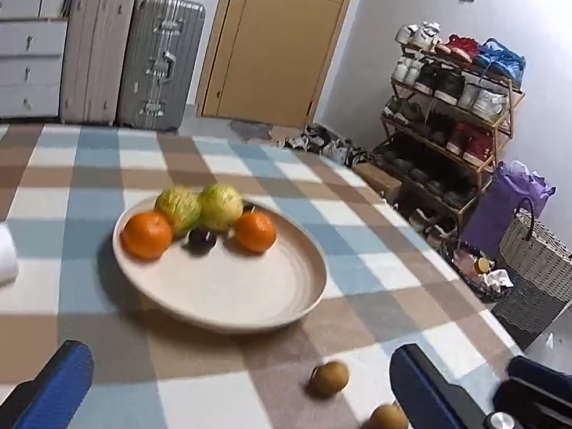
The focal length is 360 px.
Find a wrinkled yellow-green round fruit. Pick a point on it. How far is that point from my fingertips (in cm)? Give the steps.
Where the fingertips would meet: at (240, 334), depth ≈ 13.1 cm
Wrinkled yellow-green round fruit: at (177, 204), depth ≈ 38.8 cm
Ahead = object depth − fingertip depth = 38.8 − 13.1 = 25.7 cm
Right of the fingertips ≈ -6.9 cm
Down from the fingertips ≈ -7.5 cm
Distance = √(ahead² + right² + down²) = √(25.7² + (-6.9)² + (-7.5)²) = 27.6 cm
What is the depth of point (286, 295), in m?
0.372
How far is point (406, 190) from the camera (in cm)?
198.0
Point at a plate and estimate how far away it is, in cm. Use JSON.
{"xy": [225, 290], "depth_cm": 35.8}
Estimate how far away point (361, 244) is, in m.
0.520
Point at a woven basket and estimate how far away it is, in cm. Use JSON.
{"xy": [526, 261], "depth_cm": 98.8}
